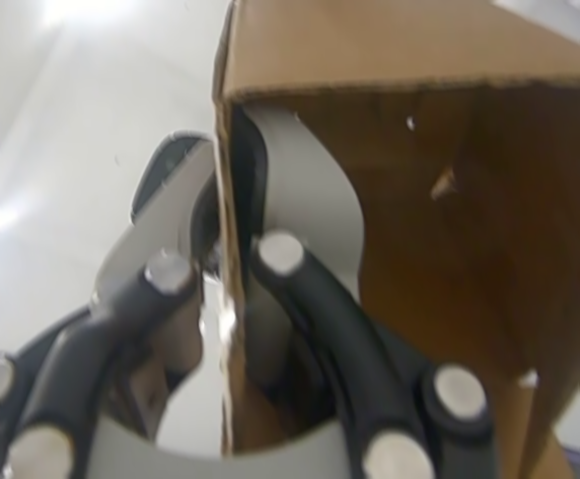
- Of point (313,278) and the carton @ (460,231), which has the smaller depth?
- point (313,278)
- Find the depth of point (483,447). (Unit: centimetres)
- 7.7 cm
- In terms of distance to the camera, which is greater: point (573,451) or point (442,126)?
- point (573,451)
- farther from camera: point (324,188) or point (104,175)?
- point (104,175)
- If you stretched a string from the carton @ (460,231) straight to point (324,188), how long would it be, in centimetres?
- 10.5 cm
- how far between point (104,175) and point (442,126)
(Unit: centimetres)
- 409.3 cm
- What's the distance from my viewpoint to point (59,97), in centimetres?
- 369.1 cm
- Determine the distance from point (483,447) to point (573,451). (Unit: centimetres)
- 29.6 cm
